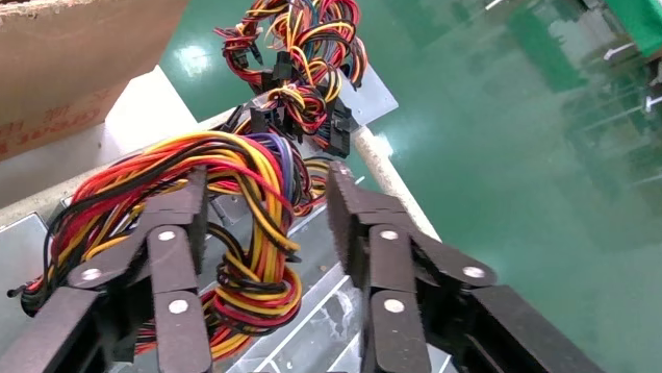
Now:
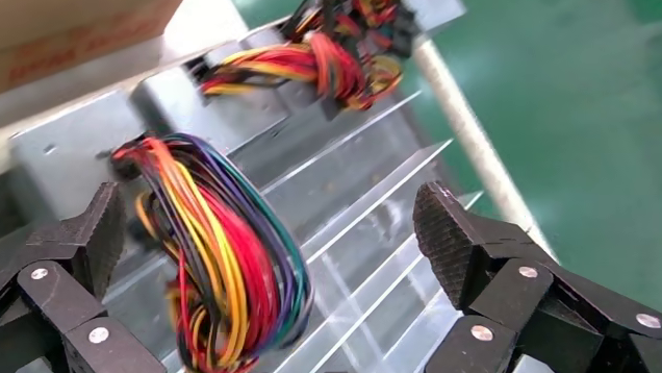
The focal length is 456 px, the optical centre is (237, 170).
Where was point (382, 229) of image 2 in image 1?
[334, 322]
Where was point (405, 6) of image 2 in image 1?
[340, 104]
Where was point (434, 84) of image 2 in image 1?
[376, 169]
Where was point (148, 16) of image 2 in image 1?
[86, 107]
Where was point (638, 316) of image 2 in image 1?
on the gripper
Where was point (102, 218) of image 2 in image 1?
on the gripper
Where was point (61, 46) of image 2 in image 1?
out of view
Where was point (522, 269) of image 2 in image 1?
on the gripper
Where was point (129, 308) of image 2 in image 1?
out of view
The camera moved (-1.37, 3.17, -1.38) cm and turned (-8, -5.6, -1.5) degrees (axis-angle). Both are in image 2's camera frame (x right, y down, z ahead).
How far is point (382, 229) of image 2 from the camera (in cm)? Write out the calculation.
Match in image 1: (334, 322)
Lens distortion: small
With the camera's turn undone = (334, 322) rotated by (8, 5.6, 1.5) degrees = (374, 260)
Shift in y = 260 - 229 = 31 px
Pixels from centre = 260 - 170 = 90 px
Depth = (focal length * move down - pixels from centre * move ahead) / shift = (456 * 3.17 - 90 * (-1.38)) / 31 = (1445.52 - (-124.2)) / 31 = 1569.72 / 31 = 50.6 cm
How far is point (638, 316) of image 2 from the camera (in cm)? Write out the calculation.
Match in image 1: it moves with the camera, so can't triangulate
Depth by eye ~ 8.9 cm
